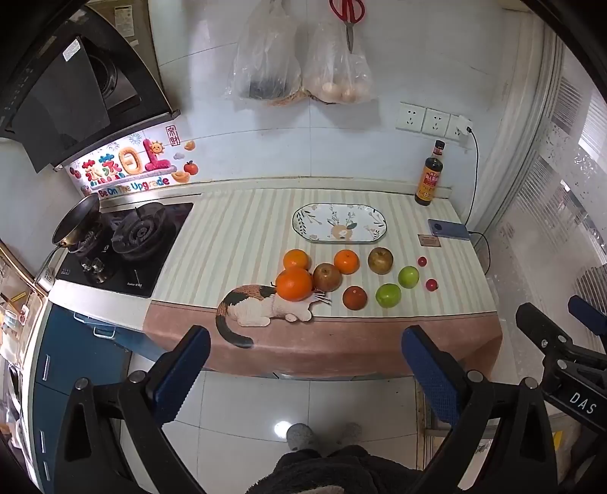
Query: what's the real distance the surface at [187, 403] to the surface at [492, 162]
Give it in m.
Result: As the crow flies, the surface at [187, 403] to the surface at [492, 162] is 1.744 m.
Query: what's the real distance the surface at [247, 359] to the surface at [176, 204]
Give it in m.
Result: As the crow flies, the surface at [247, 359] to the surface at [176, 204] is 0.637 m.
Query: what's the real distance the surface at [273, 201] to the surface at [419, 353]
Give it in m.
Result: As the crow flies, the surface at [273, 201] to the surface at [419, 353] is 0.734 m.
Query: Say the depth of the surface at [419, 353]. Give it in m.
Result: As far as I can tell, the surface at [419, 353] is 0.092 m from the camera.
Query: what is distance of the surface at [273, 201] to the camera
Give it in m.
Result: The z-distance from the camera to the surface at [273, 201] is 0.768 m.
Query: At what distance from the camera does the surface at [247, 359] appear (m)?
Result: The surface at [247, 359] is at a depth of 0.517 m.
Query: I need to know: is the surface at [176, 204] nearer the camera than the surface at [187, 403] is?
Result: yep
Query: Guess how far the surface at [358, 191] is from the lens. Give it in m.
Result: Measured from the camera, the surface at [358, 191] is 0.793 m away.
